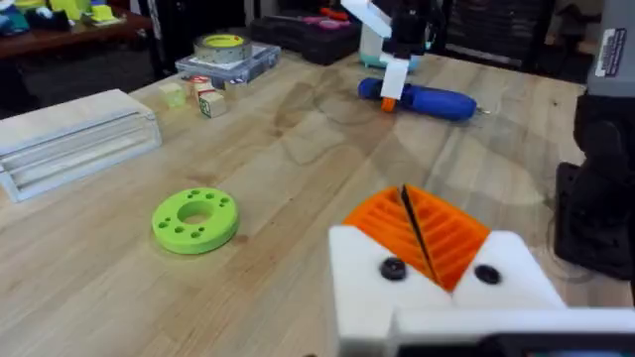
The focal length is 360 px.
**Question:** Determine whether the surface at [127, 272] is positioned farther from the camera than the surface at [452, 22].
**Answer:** No

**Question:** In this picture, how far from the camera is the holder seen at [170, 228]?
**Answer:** Approximately 36.8 centimetres

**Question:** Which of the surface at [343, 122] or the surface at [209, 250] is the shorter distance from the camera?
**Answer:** The surface at [209, 250]

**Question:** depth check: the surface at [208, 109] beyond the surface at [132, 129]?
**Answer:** Yes

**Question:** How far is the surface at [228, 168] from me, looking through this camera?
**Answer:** Approximately 48.9 centimetres

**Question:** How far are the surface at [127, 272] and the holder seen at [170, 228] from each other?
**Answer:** Approximately 5.5 centimetres

